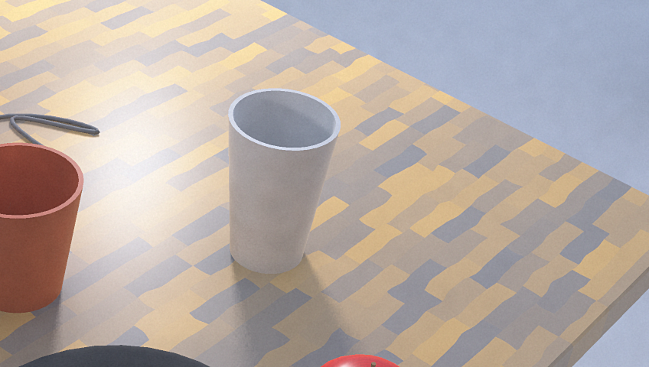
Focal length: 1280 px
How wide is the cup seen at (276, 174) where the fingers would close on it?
about 6.2 cm

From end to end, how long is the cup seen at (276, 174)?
about 12.3 cm

